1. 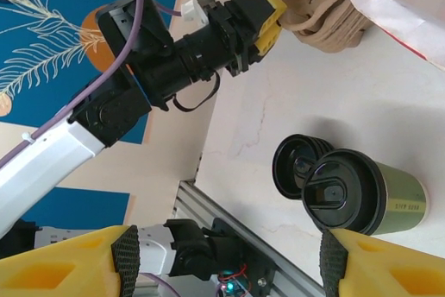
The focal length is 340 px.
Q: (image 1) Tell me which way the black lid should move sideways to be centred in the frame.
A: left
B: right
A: A
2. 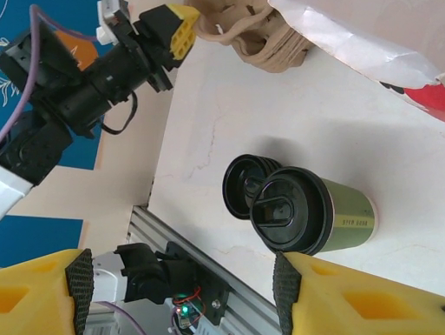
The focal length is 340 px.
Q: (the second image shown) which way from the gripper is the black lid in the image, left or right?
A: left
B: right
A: B
